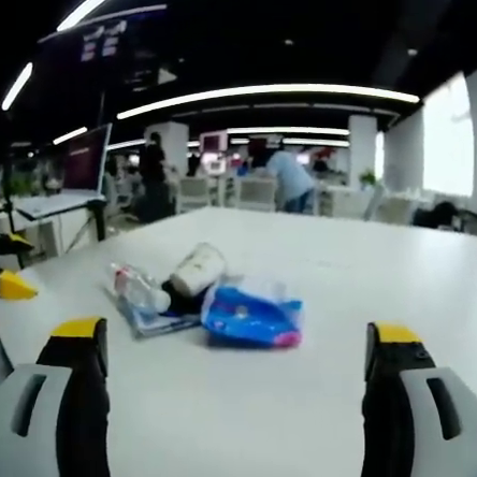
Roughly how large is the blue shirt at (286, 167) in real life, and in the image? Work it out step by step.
Real span ≈ 61.8 cm
Opposite edges: (278, 151), (301, 195)
Apparent span = √((301 - 278)² + (195 - 151)²) = 50 px
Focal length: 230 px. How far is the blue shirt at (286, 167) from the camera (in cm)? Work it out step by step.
Distance = focal length × real span / apparent span = 230 × 61.8 / 50 = 284.3 cm
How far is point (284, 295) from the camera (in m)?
0.32
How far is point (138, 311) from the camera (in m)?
0.31
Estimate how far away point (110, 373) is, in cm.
19.8
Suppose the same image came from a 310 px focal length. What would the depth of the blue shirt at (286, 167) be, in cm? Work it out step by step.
Distance = focal length × real span / apparent span = 310 × 61.8 / 50 = 383.2 cm
